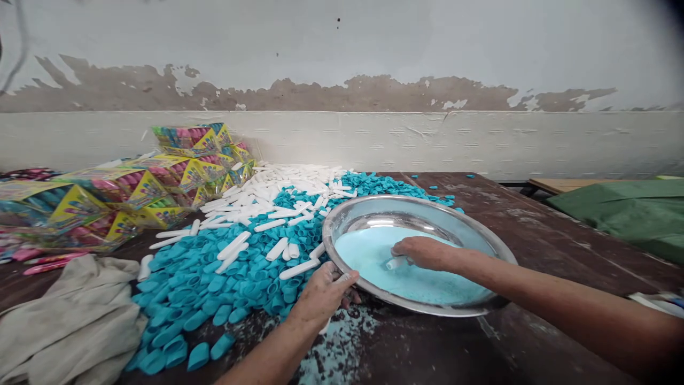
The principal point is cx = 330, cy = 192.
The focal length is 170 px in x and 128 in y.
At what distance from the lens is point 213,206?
0.62 meters

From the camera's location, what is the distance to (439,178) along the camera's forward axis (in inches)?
35.74

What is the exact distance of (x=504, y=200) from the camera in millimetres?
698

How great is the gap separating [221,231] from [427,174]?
1.02m

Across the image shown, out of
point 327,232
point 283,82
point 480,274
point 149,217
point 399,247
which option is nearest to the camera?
point 480,274

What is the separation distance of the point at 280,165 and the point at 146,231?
23.57 inches

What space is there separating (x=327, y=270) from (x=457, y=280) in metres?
0.26

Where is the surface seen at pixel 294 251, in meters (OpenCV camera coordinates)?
(-0.081, 0.175, 0.377)

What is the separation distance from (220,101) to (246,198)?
0.55 meters

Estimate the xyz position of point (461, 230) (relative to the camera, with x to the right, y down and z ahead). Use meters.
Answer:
(0.318, 0.121, 0.406)

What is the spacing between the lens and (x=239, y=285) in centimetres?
31.5

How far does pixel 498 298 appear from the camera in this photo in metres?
0.24

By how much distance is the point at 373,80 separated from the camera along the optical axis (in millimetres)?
658

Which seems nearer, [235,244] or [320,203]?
[235,244]

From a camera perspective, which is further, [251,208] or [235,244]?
[251,208]

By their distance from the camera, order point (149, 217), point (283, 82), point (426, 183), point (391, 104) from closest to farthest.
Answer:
point (149, 217) < point (283, 82) < point (391, 104) < point (426, 183)

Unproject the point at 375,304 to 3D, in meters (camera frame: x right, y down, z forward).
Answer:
(0.085, 0.282, 0.319)

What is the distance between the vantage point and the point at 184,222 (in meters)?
0.56

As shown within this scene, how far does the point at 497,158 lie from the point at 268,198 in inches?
49.03

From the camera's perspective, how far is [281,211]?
1.700 ft

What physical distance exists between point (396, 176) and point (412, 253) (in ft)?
2.35

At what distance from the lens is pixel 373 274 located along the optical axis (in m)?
0.33
